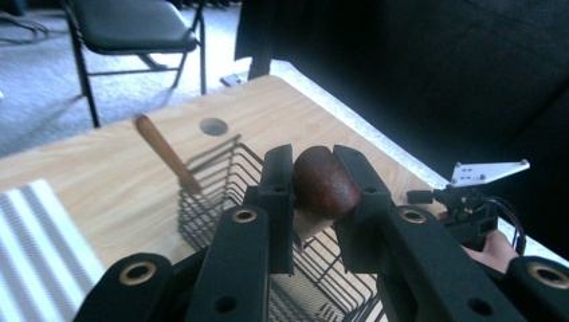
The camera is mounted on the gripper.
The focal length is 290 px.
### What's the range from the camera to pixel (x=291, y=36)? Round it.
1.61 m

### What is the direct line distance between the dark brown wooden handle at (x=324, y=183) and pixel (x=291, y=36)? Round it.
1.68 m

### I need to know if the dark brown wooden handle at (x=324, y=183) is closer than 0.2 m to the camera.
Yes

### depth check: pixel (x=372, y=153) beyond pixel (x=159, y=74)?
No

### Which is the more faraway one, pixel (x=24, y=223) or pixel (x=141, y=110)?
Pixel (x=141, y=110)

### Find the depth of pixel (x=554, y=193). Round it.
1.08 m

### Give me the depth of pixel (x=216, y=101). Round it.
0.57 m

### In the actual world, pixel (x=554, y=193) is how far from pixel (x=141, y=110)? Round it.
1.75 m

